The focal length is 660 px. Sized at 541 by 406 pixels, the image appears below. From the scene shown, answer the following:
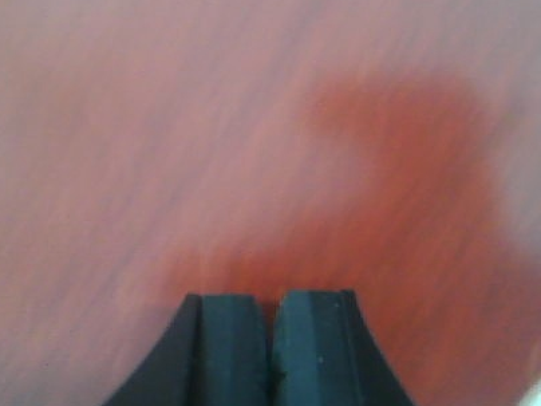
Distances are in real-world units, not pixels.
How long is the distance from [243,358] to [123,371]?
0.126 ft

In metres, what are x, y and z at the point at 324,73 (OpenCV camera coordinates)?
(0.010, -0.023, 0.117)

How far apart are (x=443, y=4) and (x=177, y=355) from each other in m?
0.076

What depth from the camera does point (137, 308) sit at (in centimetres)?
12.1

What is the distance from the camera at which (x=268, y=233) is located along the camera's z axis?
119 mm

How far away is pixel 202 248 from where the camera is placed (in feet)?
0.391

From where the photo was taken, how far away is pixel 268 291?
0.120m

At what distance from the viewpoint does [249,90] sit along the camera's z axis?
4.58 inches

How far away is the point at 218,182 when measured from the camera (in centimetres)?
11.8

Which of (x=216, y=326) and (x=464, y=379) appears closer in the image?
(x=216, y=326)

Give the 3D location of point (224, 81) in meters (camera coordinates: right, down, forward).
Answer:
(-0.008, -0.021, 0.116)

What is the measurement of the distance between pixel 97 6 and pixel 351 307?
0.068 meters

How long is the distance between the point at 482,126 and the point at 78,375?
0.086 m

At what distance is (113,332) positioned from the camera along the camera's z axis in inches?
4.79

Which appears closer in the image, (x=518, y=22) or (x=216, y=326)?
(x=216, y=326)

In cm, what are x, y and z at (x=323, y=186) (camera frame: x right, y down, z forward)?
(1.0, -0.3, 11.9)

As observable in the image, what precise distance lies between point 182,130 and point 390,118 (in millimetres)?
37

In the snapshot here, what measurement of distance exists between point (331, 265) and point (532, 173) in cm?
4.0

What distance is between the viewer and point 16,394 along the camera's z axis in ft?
0.405

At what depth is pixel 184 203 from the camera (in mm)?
118
